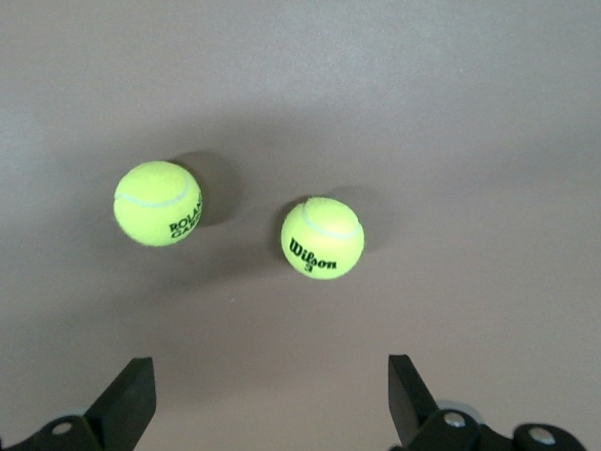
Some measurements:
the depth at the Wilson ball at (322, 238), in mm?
304

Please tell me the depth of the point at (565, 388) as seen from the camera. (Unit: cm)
43.7

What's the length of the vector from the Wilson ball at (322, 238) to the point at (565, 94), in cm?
24.8

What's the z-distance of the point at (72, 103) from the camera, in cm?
32.2

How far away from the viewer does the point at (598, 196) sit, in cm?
36.9

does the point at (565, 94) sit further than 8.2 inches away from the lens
yes

